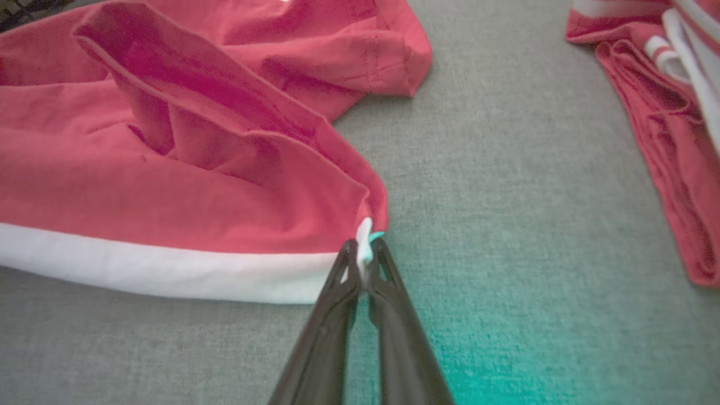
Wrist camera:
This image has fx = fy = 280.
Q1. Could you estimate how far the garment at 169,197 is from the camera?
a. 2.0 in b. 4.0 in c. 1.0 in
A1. b

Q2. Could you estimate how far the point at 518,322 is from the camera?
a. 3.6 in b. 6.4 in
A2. a

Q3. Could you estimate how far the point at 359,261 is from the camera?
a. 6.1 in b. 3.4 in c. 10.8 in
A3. b

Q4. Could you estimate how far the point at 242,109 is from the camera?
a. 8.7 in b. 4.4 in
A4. b

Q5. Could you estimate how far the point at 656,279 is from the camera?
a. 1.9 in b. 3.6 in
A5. b

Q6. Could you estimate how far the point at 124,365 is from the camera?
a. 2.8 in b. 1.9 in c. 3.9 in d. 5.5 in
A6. c

